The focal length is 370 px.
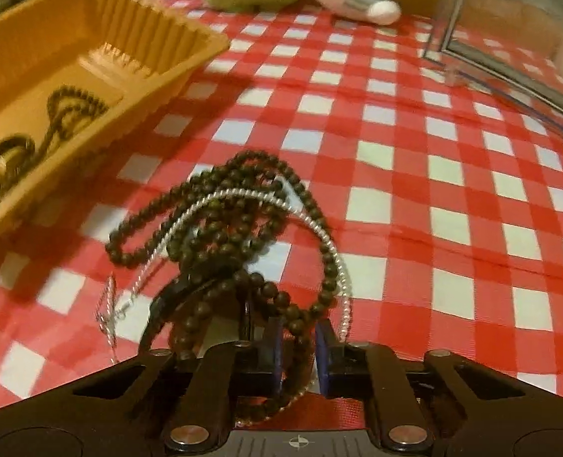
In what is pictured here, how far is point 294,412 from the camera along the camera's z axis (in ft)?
0.497

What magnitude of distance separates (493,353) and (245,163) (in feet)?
0.645

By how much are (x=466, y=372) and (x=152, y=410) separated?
0.070 metres

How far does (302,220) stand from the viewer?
0.224m

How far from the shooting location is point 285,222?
0.734 ft

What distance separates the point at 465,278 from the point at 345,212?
0.084 meters

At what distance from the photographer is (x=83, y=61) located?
322 mm

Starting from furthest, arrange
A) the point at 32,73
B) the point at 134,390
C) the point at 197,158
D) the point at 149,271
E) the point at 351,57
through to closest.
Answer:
the point at 351,57 > the point at 32,73 > the point at 197,158 > the point at 149,271 > the point at 134,390

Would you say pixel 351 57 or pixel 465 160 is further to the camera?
pixel 351 57

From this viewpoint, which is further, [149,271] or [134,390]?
[149,271]

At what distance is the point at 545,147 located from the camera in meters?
0.284

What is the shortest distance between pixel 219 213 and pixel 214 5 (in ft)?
1.336

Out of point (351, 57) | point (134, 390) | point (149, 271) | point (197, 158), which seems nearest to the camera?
point (134, 390)

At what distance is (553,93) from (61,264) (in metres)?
0.450

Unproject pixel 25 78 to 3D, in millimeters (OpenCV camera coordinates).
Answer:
(-258, -151, 288)

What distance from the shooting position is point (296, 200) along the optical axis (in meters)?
0.235

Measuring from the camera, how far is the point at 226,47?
29.7 centimetres

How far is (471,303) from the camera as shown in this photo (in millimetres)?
186

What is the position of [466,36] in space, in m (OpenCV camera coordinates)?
(0.189, -0.203, 0.317)

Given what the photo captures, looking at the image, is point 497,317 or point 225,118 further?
point 225,118

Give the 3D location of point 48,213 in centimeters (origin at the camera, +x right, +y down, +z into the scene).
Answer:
(-16.9, -1.2, 23.2)

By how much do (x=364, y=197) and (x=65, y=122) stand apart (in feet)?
0.849

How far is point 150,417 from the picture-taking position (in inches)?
2.52
